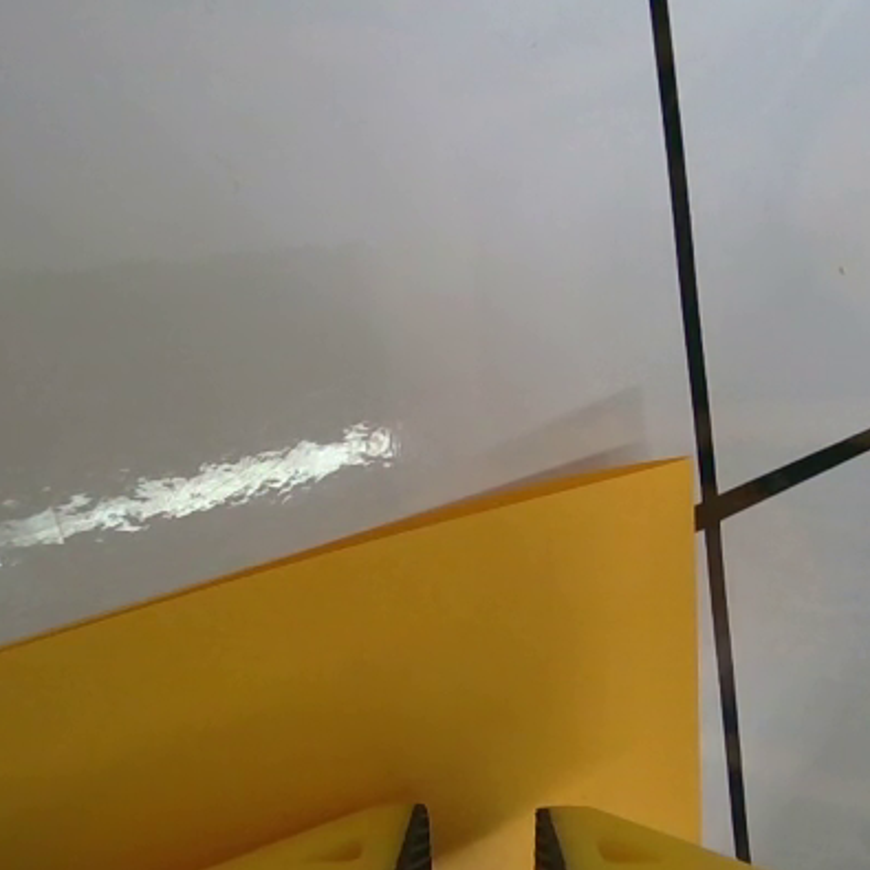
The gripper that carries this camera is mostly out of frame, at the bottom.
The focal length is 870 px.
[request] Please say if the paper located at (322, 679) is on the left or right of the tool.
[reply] left
